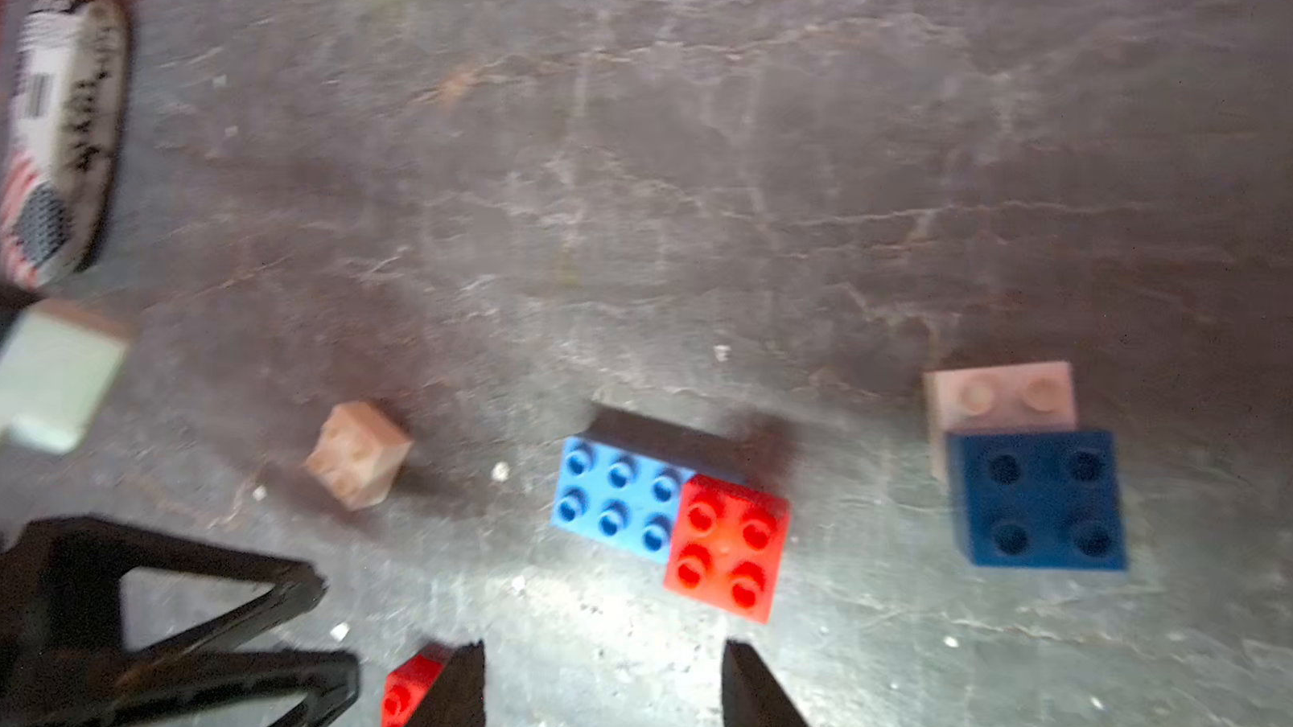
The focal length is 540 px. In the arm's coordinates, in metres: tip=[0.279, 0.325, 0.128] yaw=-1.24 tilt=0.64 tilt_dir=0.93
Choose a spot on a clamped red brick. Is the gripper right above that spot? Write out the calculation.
Clamped red brick: pixel (729, 531)
Spot straight below the gripper: (692, 567)
Offset right in the picture ≈ 0.011 m
Offset up in the picture ≈ 0.010 m
Picture right, in the arm's axes = (cos(yaw), sin(yaw)) = (cos(-1.24), sin(-1.24)) = (0.325, -0.946)
Picture up, in the arm's axes = (-sin(yaw), cos(yaw)) = (0.946, 0.325)
Move = offset right · picture right + offset up · picture up = 0.011 · (0.325, -0.946) + 0.010 · (0.946, 0.325) = (0.013, -0.007) m
New position = tip + move = (0.279, 0.325) + (0.013, -0.007) = (0.292, 0.318) m
Length of the move = √(0.013² + (-0.007)²) = 0.015 m
Lined up (within 0.02 m)? 0.015 < 0.02, so yes
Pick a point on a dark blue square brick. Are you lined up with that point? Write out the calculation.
Dark blue square brick: pixel (1035, 484)
Spot straight below the gripper: (692, 567)
Offset right in the picture ≈ 0.086 m
Offset up in the picture ≈ 0.028 m
Picture right, in the arm's axes = (cos(yaw), sin(yaw)) = (cos(-1.24), sin(-1.24)) = (0.325, -0.946)
Picture up, in the arm's axes = (-sin(yaw), cos(yaw)) = (0.946, 0.325)
Move = offset right · picture right + offset up · picture up = 0.086 · (0.325, -0.946) + 0.028 · (0.946, 0.325) = (0.054, -0.072) m
New position = tip + move = (0.279, 0.325) + (0.054, -0.072) = (0.333, 0.253) m
Length of the move = √(0.054² + (-0.072)²) = 0.090 m
Lined up (within 0.02 m)? 0.090 ≥ 0.02, so no
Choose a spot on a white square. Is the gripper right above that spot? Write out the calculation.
White square: pixel (998, 396)
Spot straight below the gripper: (692, 567)
Offset right in the picture ≈ 0.083 m
Offset up in the picture ≈ 0.048 m
Picture right, in the arm's axes = (cos(yaw), sin(yaw)) = (cos(-1.24), sin(-1.24)) = (0.325, -0.946)
Picture up, in the arm's axes = (-sin(yaw), cos(yaw)) = (0.946, 0.325)
Move = offset right · picture right + offset up · picture up = 0.083 · (0.325, -0.946) + 0.048 · (0.946, 0.325) = (0.072, -0.063) m
New position = tip + move = (0.279, 0.325) + (0.072, -0.063) = (0.351, 0.262) m
Length of the move = √(0.072² + (-0.063)²) = 0.096 m
Lined up (within 0.02 m)? 0.096 ≥ 0.02, so no
